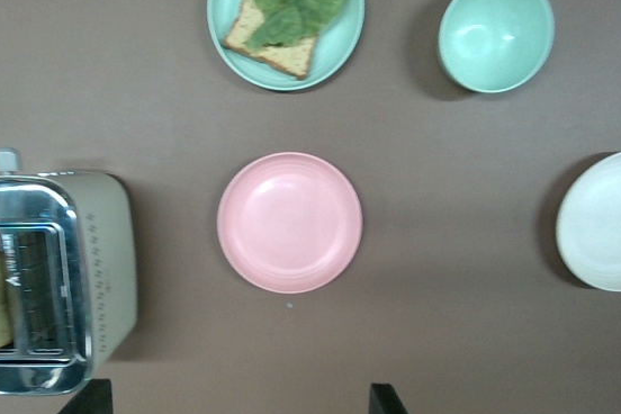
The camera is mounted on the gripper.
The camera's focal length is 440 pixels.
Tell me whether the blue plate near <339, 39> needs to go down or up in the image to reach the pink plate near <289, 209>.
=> Down
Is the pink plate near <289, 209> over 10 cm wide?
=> Yes
